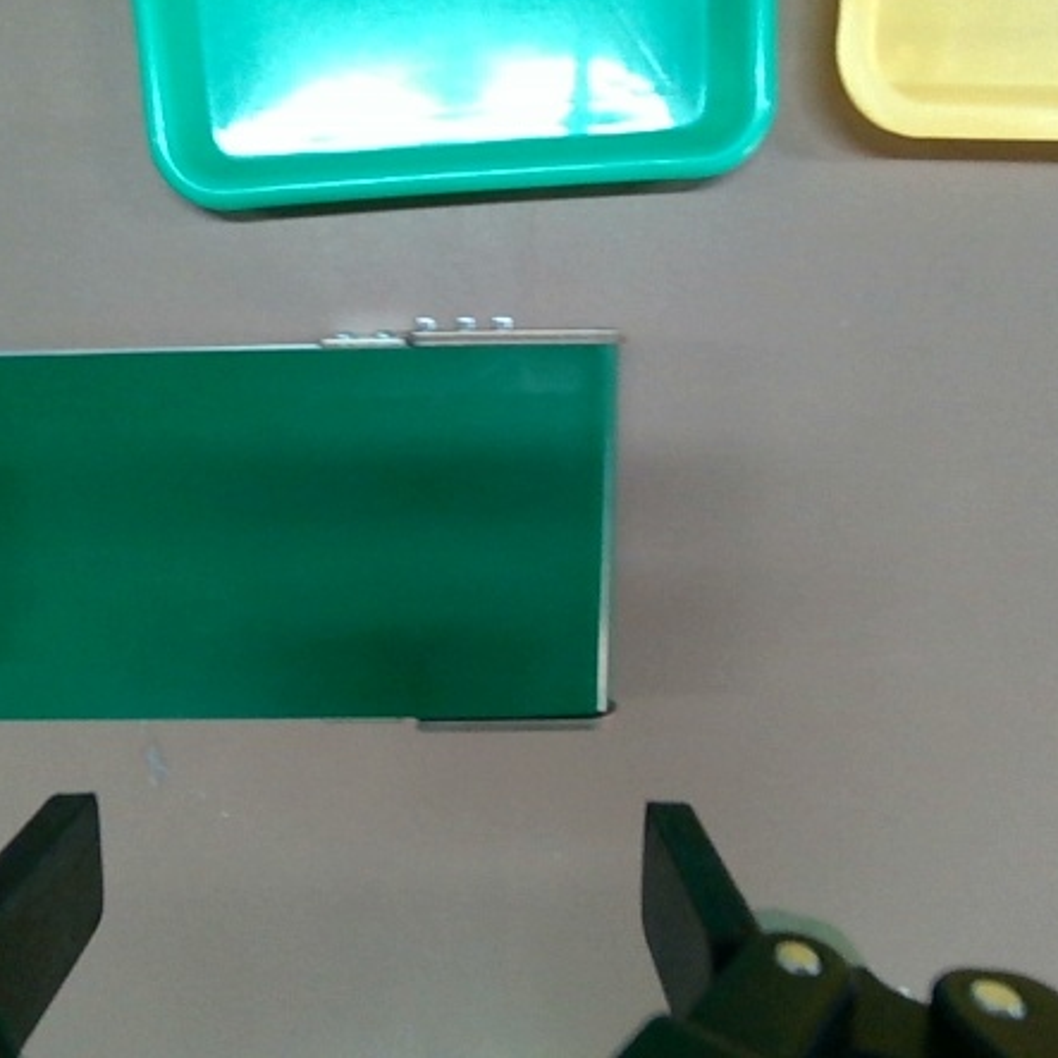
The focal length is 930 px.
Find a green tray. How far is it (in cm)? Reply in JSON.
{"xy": [330, 56], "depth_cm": 38.7}
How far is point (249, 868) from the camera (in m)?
0.47
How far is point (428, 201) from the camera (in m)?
0.40
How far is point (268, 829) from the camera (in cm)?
46.7
